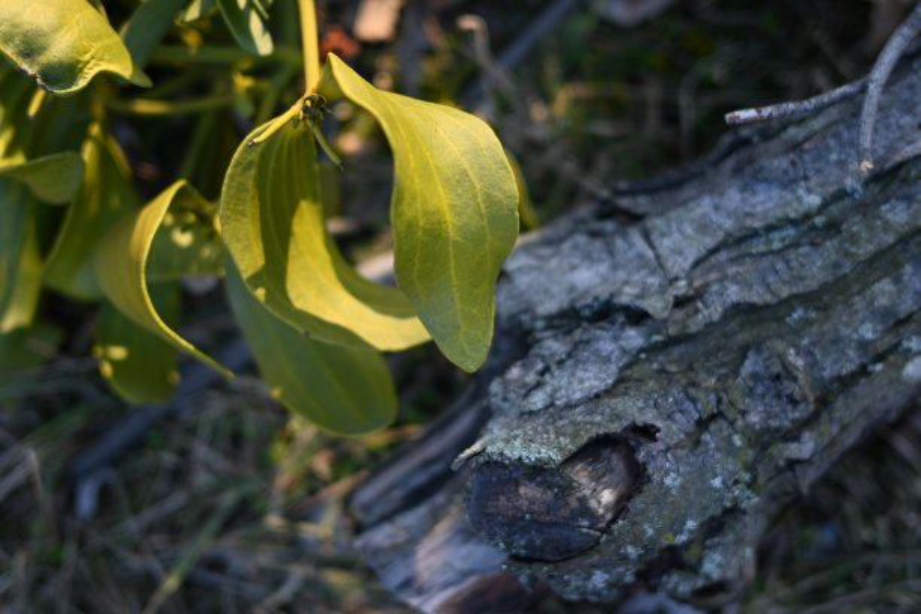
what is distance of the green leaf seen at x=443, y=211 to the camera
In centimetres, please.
24.9 cm

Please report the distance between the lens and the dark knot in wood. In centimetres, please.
25.8 cm

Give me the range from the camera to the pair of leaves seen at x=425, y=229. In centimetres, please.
24.8 cm

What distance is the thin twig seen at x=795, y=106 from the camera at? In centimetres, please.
26.5 cm

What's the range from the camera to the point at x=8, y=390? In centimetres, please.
37.0 cm

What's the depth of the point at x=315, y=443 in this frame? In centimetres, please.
36.8 cm

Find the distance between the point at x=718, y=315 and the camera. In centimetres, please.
27.7 cm

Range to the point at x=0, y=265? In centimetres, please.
31.8 cm

